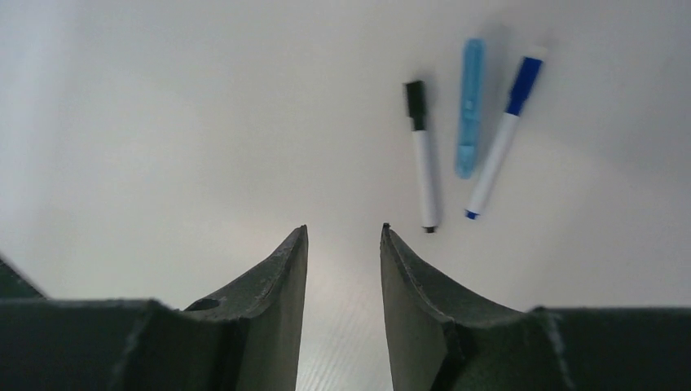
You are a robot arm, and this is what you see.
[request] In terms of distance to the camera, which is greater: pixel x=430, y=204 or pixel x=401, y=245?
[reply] pixel x=430, y=204
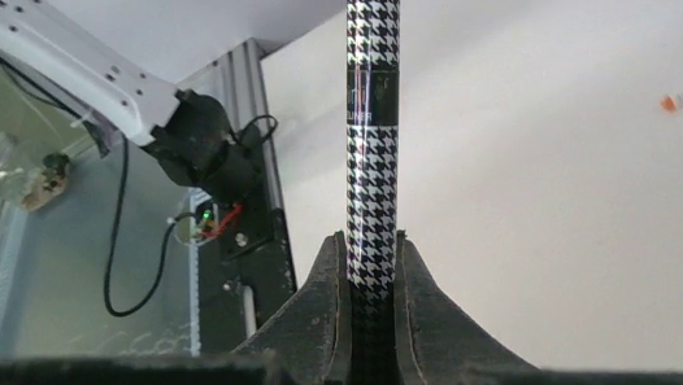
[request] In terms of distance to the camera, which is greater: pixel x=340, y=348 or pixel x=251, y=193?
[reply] pixel x=251, y=193
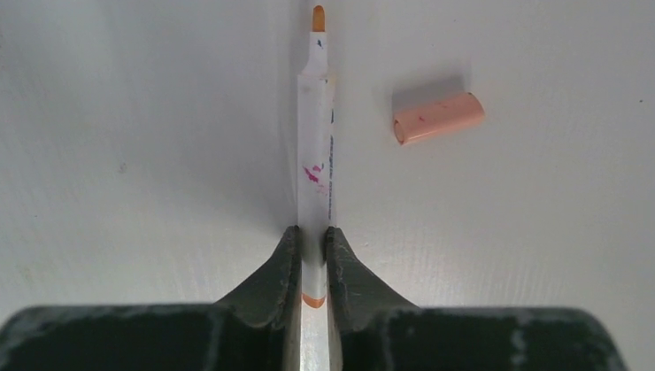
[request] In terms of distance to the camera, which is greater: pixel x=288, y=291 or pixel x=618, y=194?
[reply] pixel x=618, y=194
